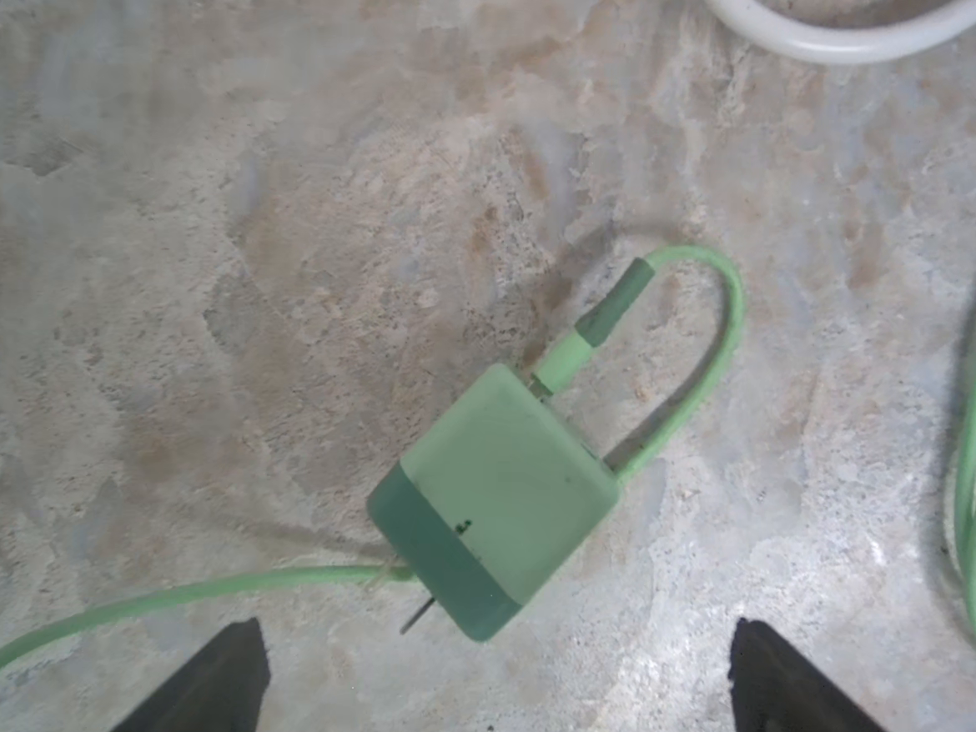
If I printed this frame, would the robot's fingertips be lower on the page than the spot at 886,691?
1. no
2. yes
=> 1
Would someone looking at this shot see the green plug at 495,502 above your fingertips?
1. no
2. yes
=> 2
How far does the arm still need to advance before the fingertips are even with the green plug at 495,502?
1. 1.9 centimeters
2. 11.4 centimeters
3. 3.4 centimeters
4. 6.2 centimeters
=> 3
